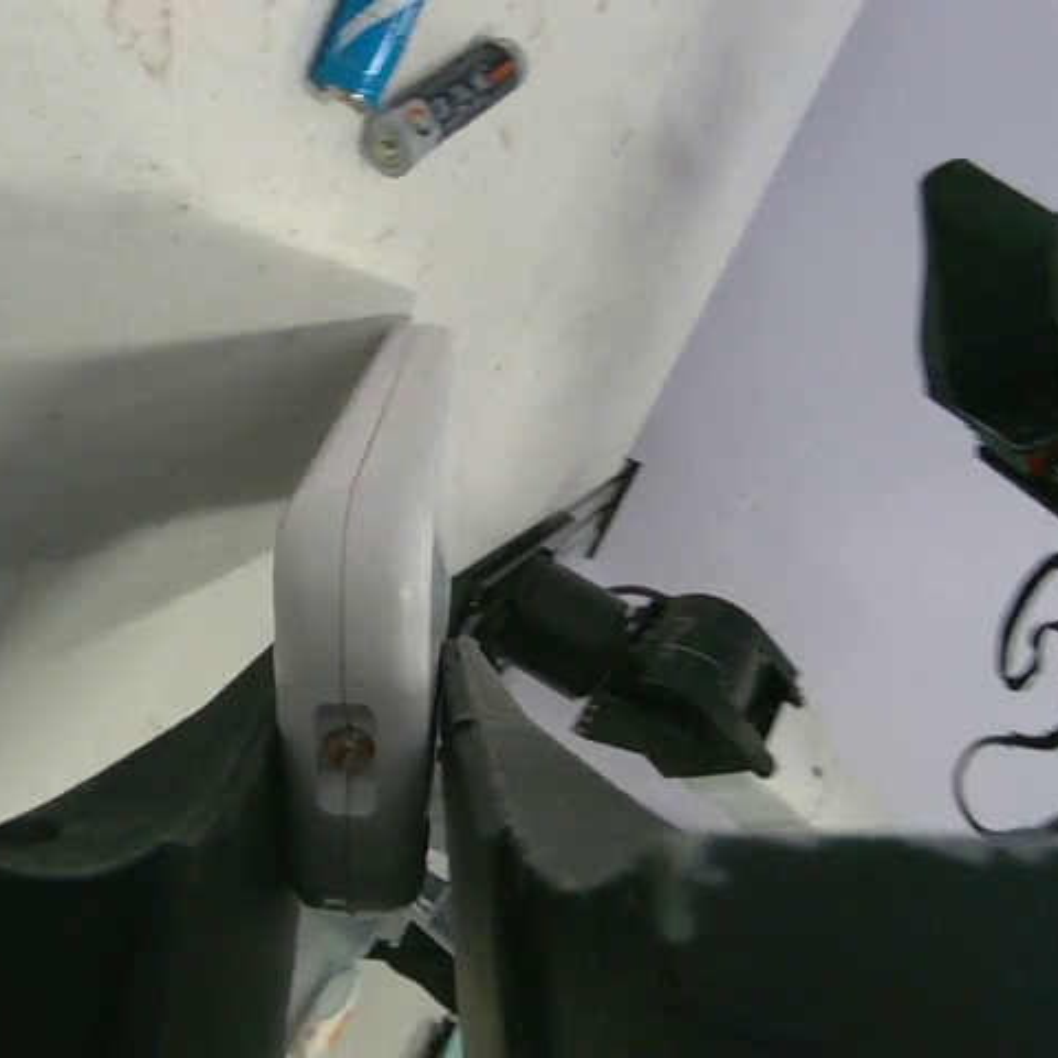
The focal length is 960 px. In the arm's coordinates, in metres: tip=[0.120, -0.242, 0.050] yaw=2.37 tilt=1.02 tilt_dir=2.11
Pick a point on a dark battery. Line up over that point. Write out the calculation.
Dark battery: pixel (472, 82)
Spot straight below the gripper: (148, 507)
Error right in the image ≈ 0.089 m
Error up in the image ≈ 0.027 m
Image right, in the arm's axes = (cos(yaw), sin(yaw)) = (cos(2.37), sin(2.37)) = (-0.717, 0.697)
Image up, in the arm's axes = (-sin(yaw), cos(yaw)) = (-0.697, -0.717)
Move = error right × image right + error up × image up = 0.089 × (-0.717, 0.697) + 0.027 × (-0.697, -0.717) = (-0.083, 0.043) m
New position = tip + move = (0.120, -0.242) + (-0.083, 0.043) = (0.037, -0.199) m
Distance to move = √((-0.083)² + 0.043²) = 0.093 m
Lined up before moving (within 0.02 m)? 0.093 ≥ 0.02, so no
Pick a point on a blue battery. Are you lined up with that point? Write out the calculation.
Blue battery: pixel (342, 67)
Spot straight below the gripper: (148, 507)
Error right in the image ≈ 0.055 m
Error up in the image ≈ 0.051 m
Image right, in the arm's axes = (cos(yaw), sin(yaw)) = (cos(2.37), sin(2.37)) = (-0.717, 0.697)
Image up, in the arm's axes = (-sin(yaw), cos(yaw)) = (-0.697, -0.717)
Move = error right × image right + error up × image up = 0.055 × (-0.717, 0.697) + 0.051 × (-0.697, -0.717) = (-0.075, 0.002) m
New position = tip + move = (0.120, -0.242) + (-0.075, 0.002) = (0.045, -0.240) m
Distance to move = √((-0.075)² + 0.002²) = 0.075 m
Lined up (within 0.02 m)? 0.075 ≥ 0.02, so no
